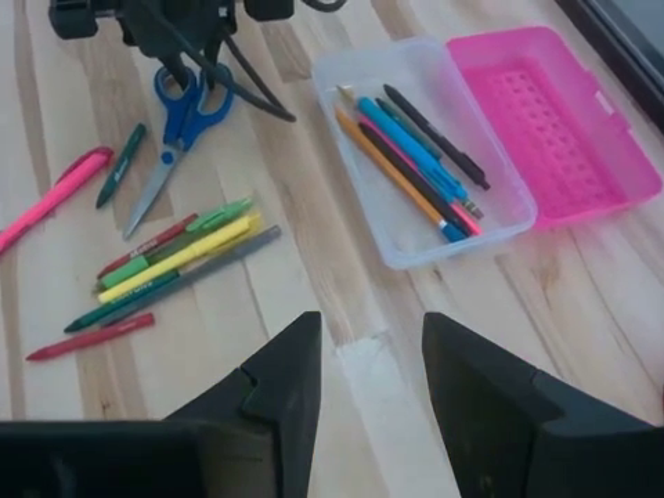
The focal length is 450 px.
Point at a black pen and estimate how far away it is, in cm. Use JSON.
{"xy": [459, 158], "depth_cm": 40.1}
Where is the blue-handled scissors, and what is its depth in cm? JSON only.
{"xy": [192, 119], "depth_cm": 40.3}
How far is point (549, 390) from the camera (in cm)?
6.7
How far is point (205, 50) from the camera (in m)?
0.333
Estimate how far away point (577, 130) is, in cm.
44.4
